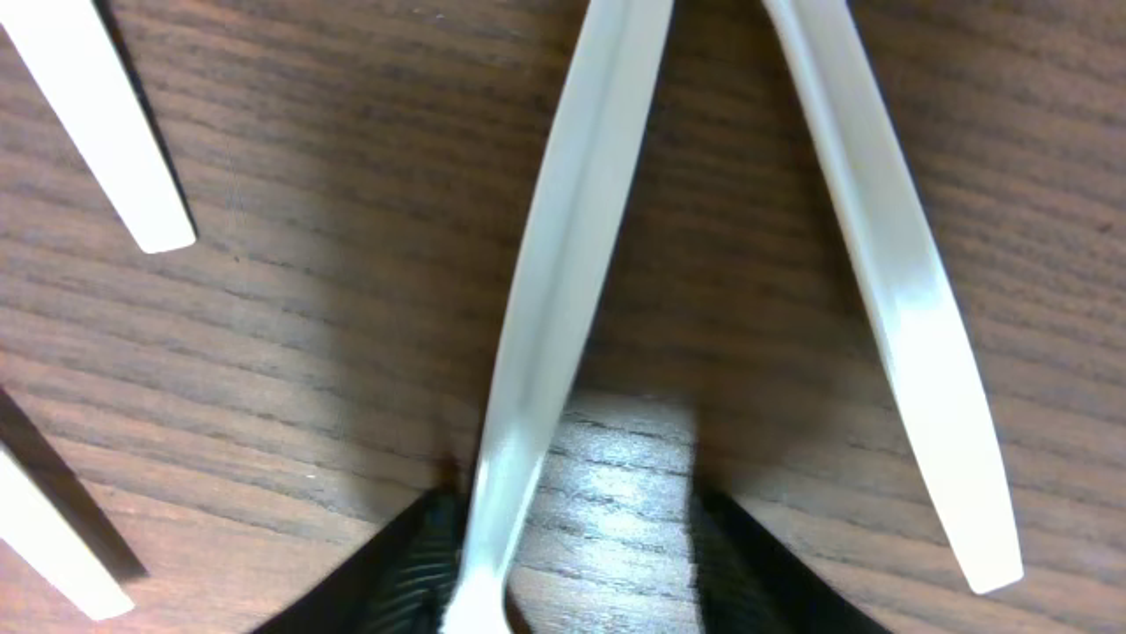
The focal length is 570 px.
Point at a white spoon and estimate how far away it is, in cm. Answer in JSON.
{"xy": [611, 78], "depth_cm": 6.9}
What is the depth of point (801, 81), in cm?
6.8
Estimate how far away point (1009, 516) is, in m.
0.090
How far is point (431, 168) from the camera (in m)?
0.075
